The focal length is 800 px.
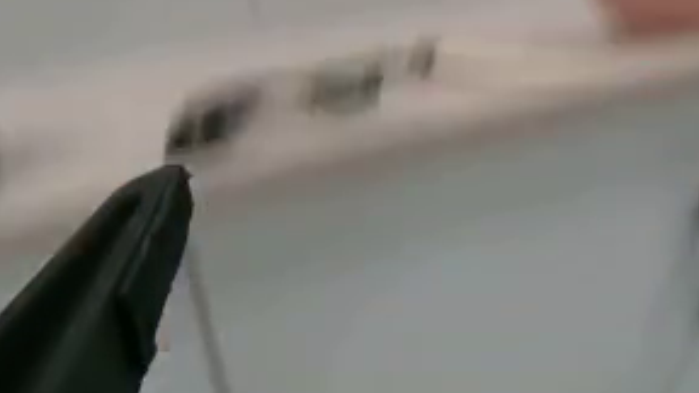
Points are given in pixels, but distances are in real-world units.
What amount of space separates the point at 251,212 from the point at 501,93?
0.163 meters

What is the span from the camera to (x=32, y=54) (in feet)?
3.107

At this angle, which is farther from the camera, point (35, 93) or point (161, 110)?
point (35, 93)

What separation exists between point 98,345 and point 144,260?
0.016 m

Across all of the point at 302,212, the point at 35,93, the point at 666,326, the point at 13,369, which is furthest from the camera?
the point at 35,93

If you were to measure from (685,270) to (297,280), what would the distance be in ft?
0.978

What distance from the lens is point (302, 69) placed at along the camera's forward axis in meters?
0.773

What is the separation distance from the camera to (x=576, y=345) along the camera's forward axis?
544 mm

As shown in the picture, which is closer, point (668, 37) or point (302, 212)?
point (302, 212)

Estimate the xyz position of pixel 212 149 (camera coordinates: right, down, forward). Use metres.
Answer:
(-0.071, -0.024, 0.435)

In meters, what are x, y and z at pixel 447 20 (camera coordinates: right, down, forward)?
(0.133, -0.233, 1.062)

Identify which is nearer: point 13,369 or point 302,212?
point 13,369

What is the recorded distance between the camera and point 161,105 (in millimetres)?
649

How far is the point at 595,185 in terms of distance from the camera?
51.8 centimetres

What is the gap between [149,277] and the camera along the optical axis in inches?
4.52

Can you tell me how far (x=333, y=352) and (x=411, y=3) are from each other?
28.10 inches

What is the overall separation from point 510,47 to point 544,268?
0.225m

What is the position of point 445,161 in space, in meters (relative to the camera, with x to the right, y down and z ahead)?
(0.058, -0.021, 0.474)

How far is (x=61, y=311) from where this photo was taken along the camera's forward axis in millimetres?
102

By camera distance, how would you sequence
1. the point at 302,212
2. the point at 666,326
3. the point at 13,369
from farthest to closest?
1. the point at 666,326
2. the point at 302,212
3. the point at 13,369

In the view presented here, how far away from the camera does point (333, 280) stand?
1.534 feet

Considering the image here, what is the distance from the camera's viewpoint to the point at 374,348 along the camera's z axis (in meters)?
0.488

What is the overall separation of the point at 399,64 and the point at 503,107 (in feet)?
0.614
